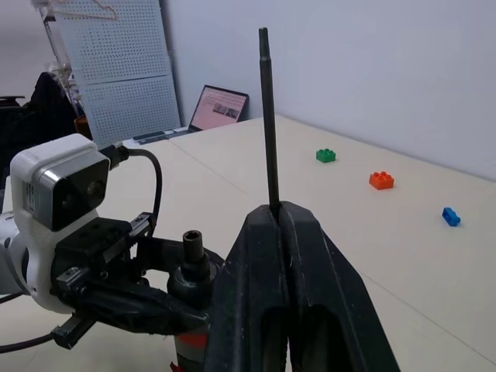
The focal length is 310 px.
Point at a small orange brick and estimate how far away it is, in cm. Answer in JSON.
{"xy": [381, 181], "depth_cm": 54.1}
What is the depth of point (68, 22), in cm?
120.5
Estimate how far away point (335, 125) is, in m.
0.838
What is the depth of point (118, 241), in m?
0.195
